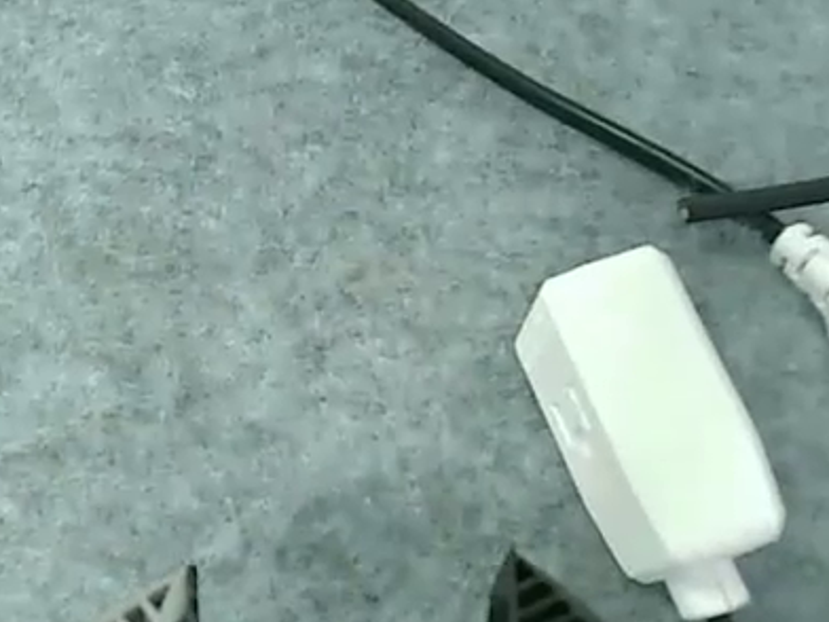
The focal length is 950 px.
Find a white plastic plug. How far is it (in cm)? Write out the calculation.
Pixel: (652, 428)
Edge pixels: (572, 271), (739, 605)
Size in pixels = √((739 - 572)² + (605 - 271)²) = 373 px
True size ≈ 5.7 cm
Depth = focal length · true size / size in pixels = 950 · 5.7 / 373 = 14.5 cm
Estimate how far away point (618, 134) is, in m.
0.19
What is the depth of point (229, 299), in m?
0.18
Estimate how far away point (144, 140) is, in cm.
19.8
